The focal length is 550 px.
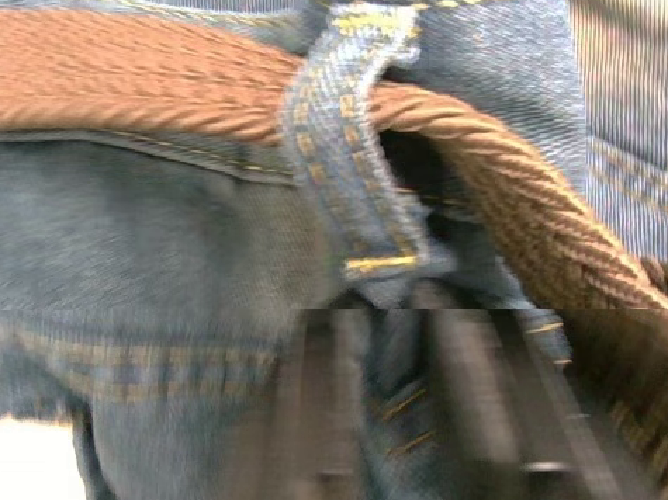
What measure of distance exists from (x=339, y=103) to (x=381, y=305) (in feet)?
0.11

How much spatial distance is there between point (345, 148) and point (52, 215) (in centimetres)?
7.5

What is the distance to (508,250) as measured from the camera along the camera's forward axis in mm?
83

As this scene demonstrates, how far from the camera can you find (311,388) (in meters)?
0.07

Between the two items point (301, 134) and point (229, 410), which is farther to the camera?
point (229, 410)

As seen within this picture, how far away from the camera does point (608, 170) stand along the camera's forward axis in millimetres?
117

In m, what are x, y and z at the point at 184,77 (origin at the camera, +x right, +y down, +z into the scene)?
(-0.024, -0.028, 0.090)

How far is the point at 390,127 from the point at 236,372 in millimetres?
61

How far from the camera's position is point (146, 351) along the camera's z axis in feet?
0.39

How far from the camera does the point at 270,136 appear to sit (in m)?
0.08

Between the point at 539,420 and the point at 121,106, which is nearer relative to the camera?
the point at 539,420

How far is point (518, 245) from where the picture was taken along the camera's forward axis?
8.0cm

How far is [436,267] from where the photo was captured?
86mm

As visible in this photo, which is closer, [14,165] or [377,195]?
[377,195]

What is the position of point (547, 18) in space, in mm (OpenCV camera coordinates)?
(34, -37, 85)

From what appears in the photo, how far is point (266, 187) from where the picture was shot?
108mm

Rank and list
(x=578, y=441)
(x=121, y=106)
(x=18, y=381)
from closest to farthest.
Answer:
(x=578, y=441) < (x=121, y=106) < (x=18, y=381)

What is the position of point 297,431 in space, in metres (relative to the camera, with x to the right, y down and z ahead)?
(-0.004, 0.020, 0.062)

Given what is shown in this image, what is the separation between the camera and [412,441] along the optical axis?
0.09 metres

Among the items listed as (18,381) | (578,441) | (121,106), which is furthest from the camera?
(18,381)
